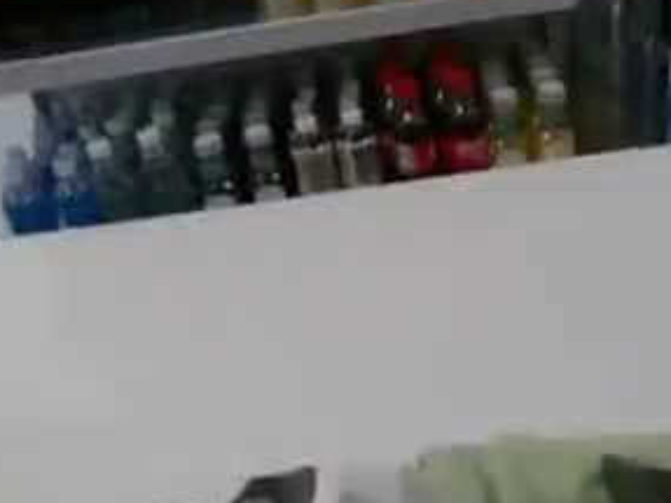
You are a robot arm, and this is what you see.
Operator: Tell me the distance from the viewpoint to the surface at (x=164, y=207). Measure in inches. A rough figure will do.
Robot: It's 47 inches away.
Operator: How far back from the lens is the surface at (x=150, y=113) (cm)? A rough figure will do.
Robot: It's about 125 centimetres away.
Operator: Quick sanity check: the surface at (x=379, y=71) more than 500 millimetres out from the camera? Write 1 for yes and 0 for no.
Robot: 1
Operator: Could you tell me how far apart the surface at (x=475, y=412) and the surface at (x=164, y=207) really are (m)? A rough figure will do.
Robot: My estimate is 1.00 metres.
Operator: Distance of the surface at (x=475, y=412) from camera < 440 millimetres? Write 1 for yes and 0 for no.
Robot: 1
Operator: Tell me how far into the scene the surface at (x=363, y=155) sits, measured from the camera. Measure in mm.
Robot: It's 1143 millimetres away.
